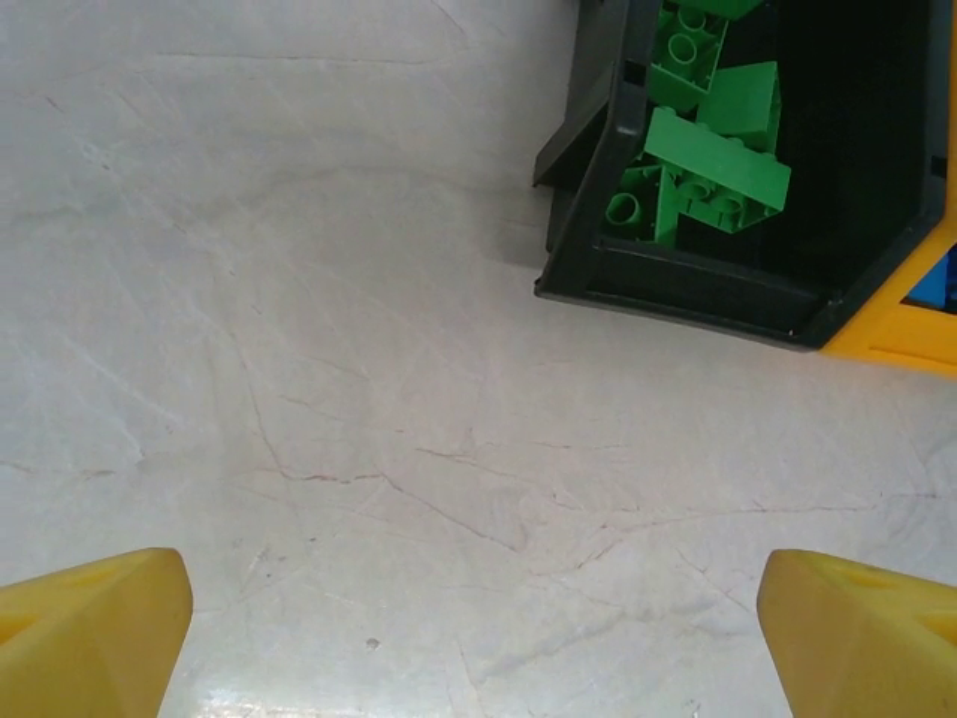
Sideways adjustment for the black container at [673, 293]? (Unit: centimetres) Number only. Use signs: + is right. +7.3
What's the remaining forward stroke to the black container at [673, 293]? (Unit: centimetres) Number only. 13.2
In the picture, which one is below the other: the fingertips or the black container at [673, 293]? the fingertips
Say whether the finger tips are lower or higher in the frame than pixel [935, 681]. higher
